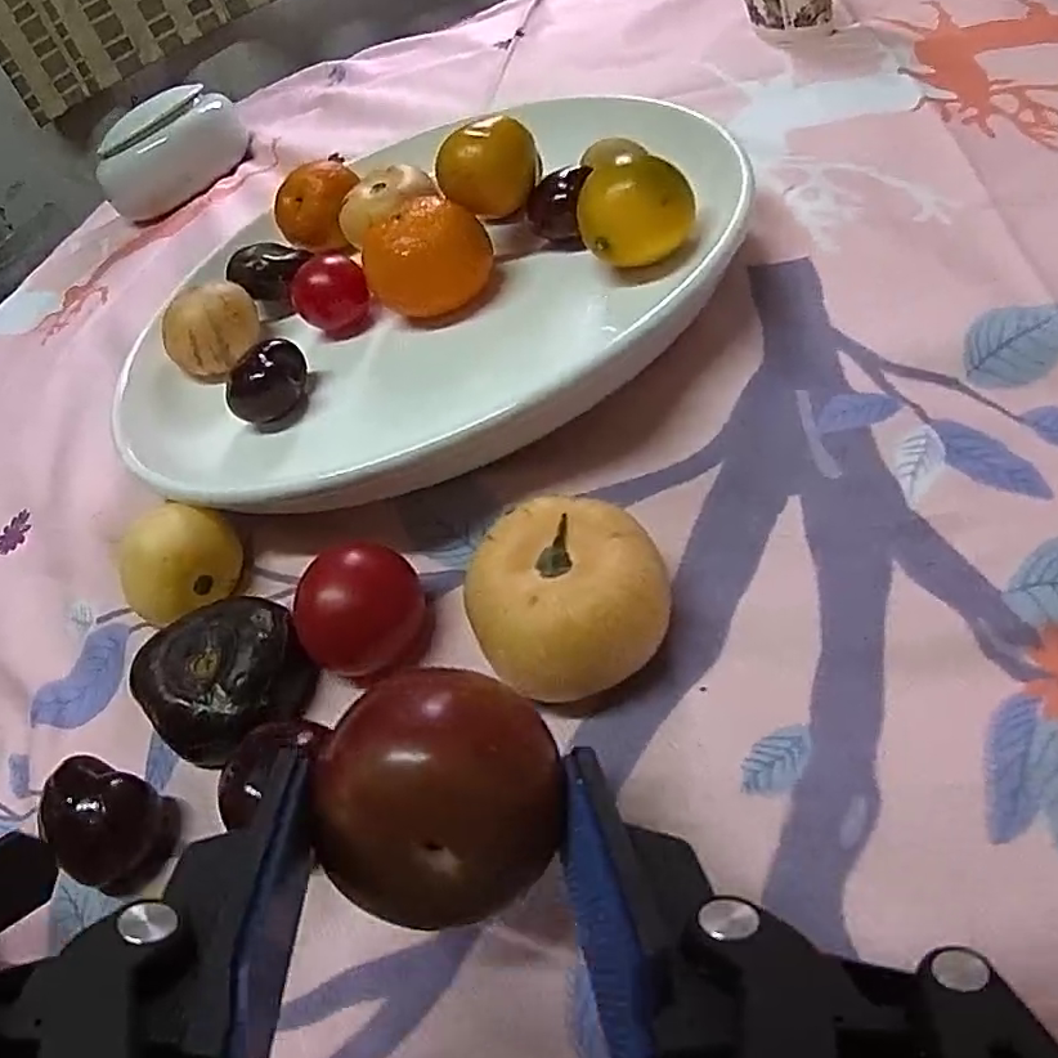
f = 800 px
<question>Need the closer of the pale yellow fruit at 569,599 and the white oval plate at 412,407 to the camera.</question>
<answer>the pale yellow fruit</answer>
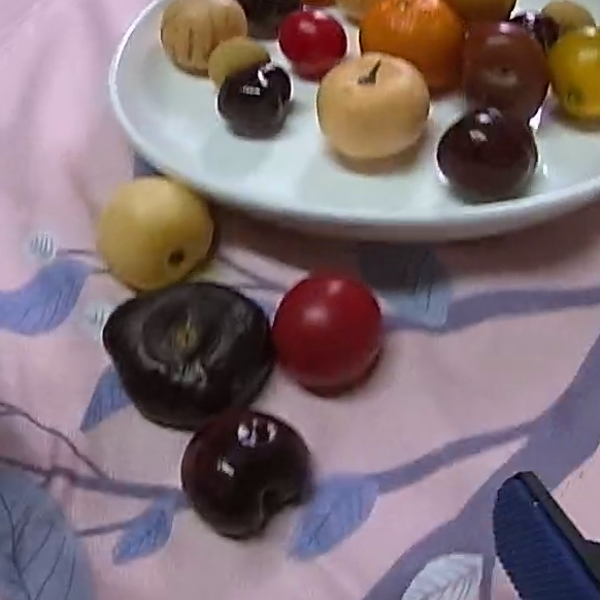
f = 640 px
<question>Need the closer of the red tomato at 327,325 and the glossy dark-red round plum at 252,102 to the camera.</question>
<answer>the red tomato</answer>
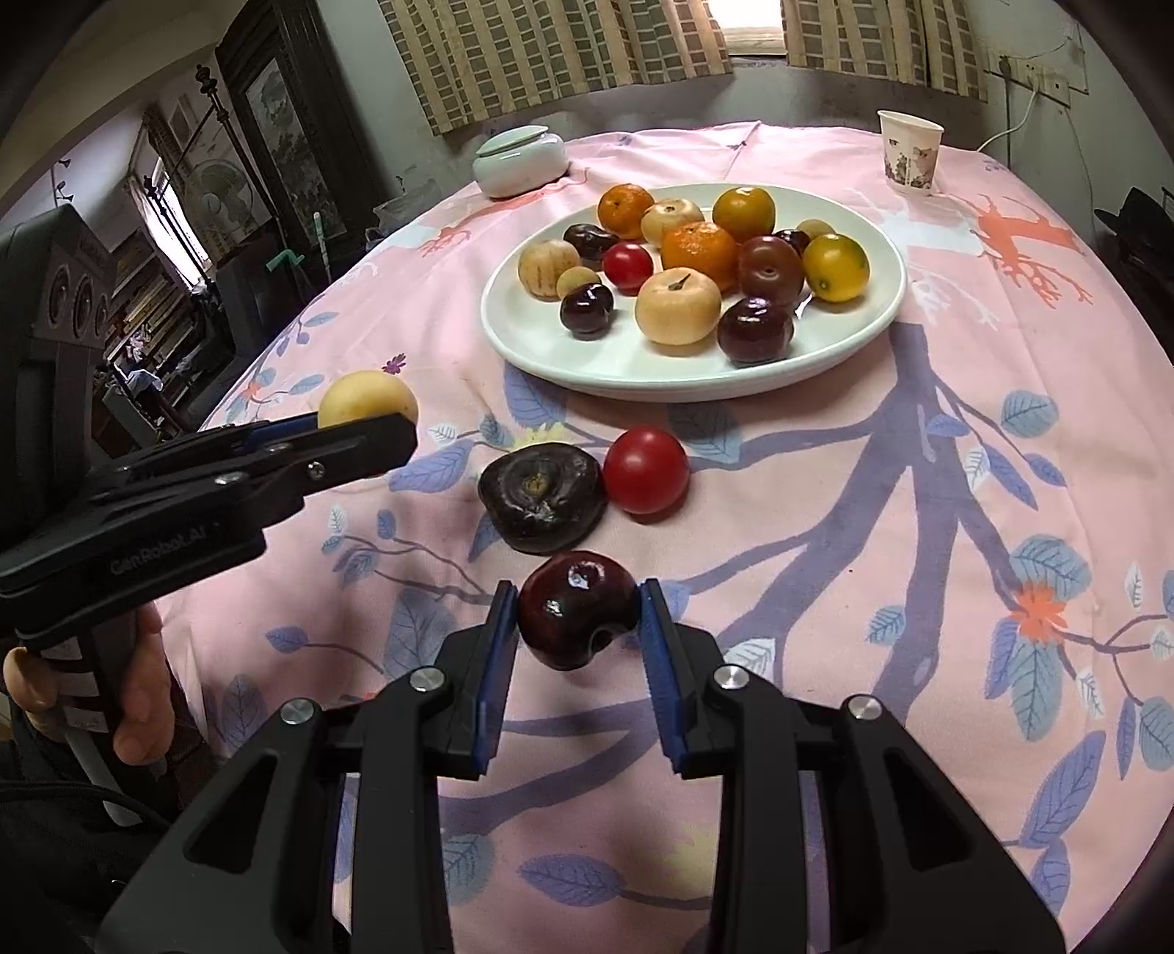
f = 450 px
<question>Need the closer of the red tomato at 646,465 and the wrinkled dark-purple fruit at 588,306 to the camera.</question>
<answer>the red tomato</answer>
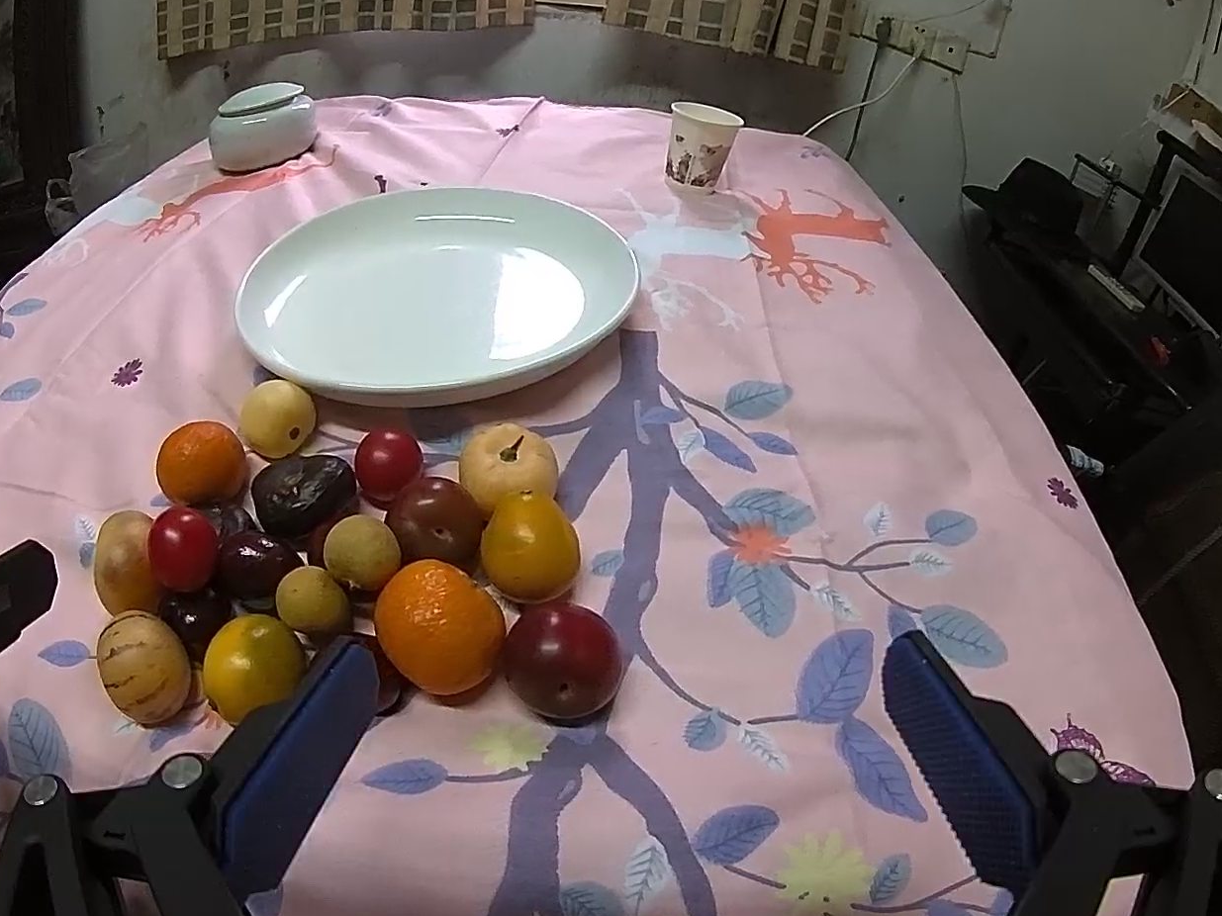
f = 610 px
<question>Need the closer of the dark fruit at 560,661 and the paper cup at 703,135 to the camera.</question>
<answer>the dark fruit</answer>
